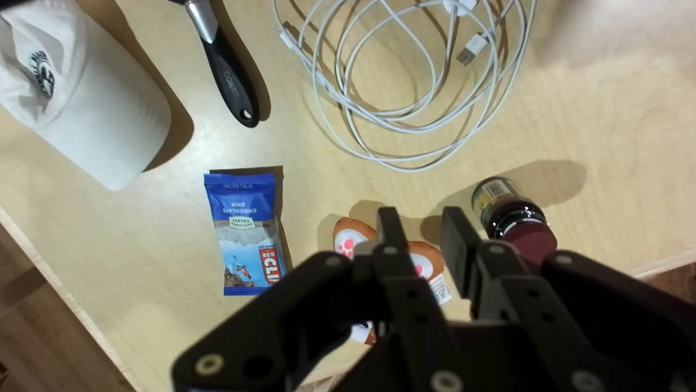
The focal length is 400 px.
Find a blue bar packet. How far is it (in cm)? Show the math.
Position in the image: (240, 194)
Edge pixels: (217, 236), (278, 229)
Span in the image = √((278 - 217)² + (236 - 229)²) = 61 px
True span ≈ 6.4 cm
Depth = focal length × true span / span in the image = 400 × 6.4 / 61 = 42.0 cm
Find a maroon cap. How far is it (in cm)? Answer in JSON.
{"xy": [530, 236], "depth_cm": 29.6}
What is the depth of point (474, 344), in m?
0.090
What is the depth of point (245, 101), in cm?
35.4
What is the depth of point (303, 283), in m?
0.111
